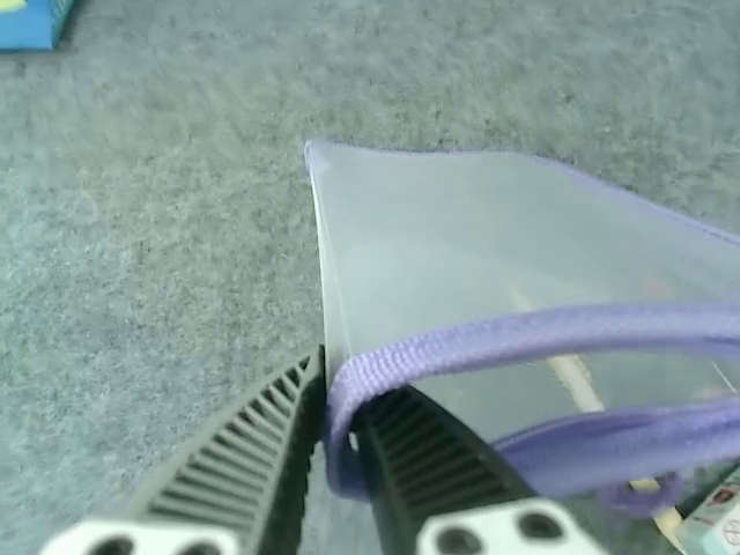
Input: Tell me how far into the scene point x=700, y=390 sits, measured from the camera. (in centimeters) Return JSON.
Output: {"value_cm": 24.2}
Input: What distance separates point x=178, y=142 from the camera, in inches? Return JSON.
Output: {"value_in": 12.4}
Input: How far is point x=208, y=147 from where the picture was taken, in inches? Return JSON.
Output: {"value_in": 12.3}
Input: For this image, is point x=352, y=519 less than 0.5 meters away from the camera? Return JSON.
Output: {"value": true}
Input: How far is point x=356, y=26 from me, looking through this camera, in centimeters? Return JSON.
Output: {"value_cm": 33.5}
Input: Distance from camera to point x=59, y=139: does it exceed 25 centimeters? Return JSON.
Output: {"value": true}
